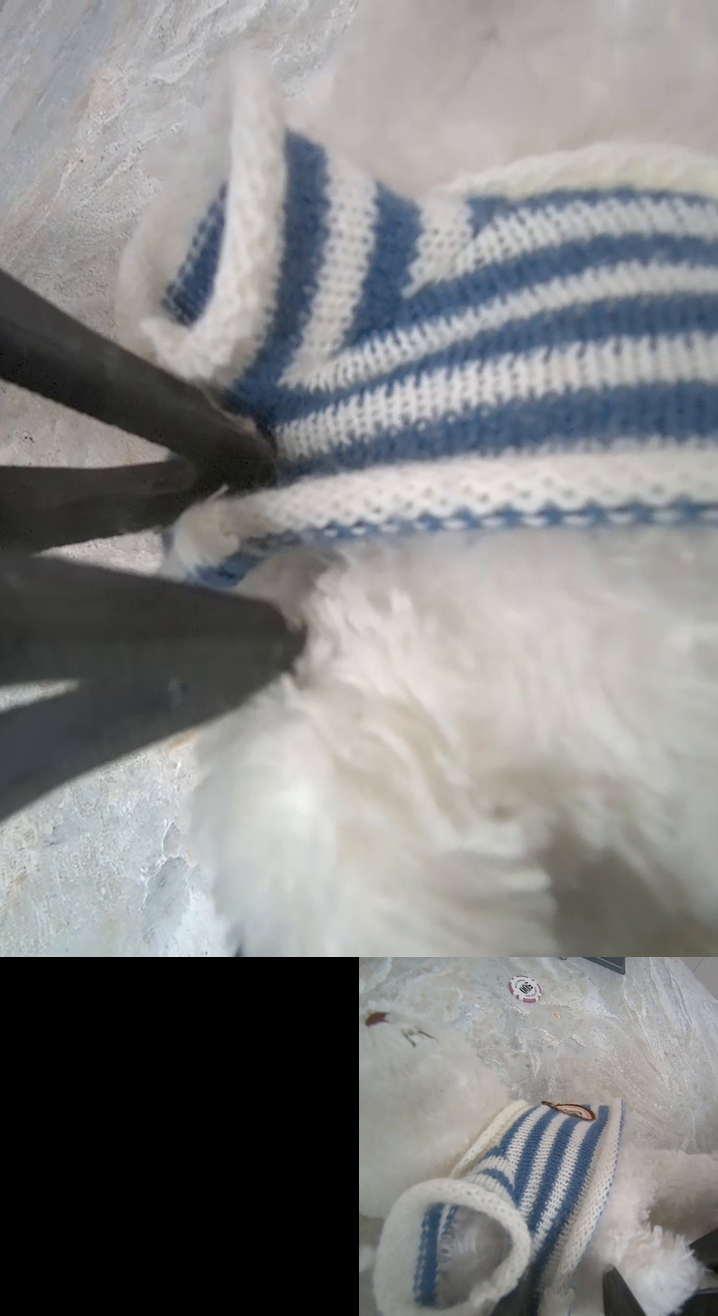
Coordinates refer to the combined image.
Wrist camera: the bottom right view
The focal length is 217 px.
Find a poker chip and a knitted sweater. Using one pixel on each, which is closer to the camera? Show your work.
Poker chip: pixel (524, 989), depth: about 27.3 cm
Knitted sweater: pixel (545, 1161), depth: about 10.5 cm
Comparison: 10.5 < 27.3
Closer: knitted sweater
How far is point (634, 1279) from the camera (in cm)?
9.2
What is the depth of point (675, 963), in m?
0.414
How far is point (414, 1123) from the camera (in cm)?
10.9
